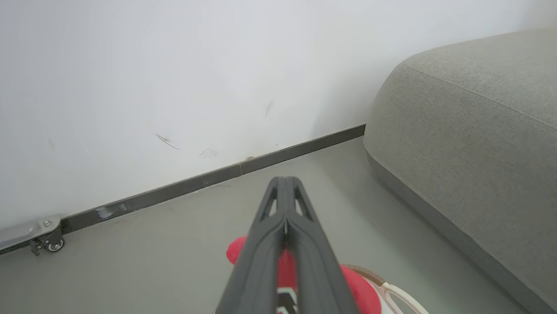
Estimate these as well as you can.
<question>The spot at (318, 114) or the spot at (61, 58): which one is farther away from the camera?</question>
<answer>spot at (318, 114)</answer>
<question>What's the depth of the spot at (215, 112) in this frame, in inches? A rough figure will do.</question>
<answer>25</answer>
<question>Judging by depth only, is the spot at (343, 130) nearer to the viewer than the spot at (132, 229)? Reply YES or NO.</question>
<answer>NO</answer>
<question>So how far away from us is the spot at (328, 7) in this picture, in inches? A rough figure will do.</question>
<answer>23</answer>
<question>what depth is the spot at (218, 124) at
[inches] A rough figure will do.</question>
<answer>25</answer>
